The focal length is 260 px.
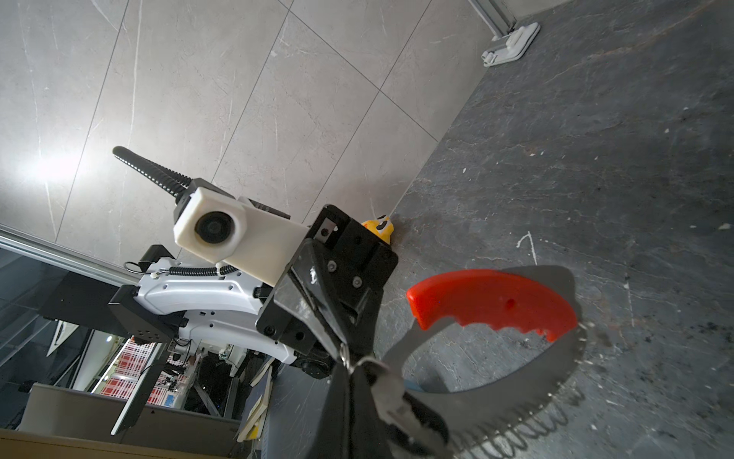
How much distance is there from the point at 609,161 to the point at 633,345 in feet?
0.65

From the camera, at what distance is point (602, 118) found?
1.098 ft

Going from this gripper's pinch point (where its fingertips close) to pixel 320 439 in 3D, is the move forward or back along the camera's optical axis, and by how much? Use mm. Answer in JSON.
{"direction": "back", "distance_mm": 33}

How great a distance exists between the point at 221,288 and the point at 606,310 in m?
0.43

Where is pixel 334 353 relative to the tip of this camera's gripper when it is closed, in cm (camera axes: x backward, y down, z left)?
(-2.3, 0.2, 0.7)

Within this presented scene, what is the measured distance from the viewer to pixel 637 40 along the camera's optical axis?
34.0 cm

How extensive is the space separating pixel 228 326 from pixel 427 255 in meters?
0.38

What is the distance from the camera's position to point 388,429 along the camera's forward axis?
0.335 ft

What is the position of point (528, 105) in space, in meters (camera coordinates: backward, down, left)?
(-0.450, -0.204, -0.312)

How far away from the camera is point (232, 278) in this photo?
12.93 inches

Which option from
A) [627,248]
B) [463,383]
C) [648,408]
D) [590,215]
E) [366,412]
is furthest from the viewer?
[463,383]

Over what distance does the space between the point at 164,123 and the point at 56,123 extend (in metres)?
0.22

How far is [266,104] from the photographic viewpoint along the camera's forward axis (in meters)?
0.62

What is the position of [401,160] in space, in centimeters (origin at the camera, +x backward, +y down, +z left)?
(-72.8, -18.4, -14.3)

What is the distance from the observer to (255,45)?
1.880 ft

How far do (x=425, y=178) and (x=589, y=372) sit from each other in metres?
0.46

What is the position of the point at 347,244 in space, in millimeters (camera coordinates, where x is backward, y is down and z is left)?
(-193, 10, 3)

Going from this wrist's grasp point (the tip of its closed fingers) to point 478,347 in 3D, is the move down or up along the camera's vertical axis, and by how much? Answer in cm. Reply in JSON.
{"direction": "down", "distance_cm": 9.8}

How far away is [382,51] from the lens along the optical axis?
62.1 centimetres

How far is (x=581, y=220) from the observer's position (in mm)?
305

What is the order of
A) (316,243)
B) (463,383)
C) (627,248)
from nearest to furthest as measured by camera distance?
(316,243) → (627,248) → (463,383)

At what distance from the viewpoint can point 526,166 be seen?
1.308 feet

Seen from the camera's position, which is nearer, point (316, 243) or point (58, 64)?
point (316, 243)

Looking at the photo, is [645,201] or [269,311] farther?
[645,201]

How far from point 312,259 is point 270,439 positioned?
2.582 feet

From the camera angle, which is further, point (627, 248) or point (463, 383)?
point (463, 383)

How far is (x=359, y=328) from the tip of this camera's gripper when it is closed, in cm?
3.7
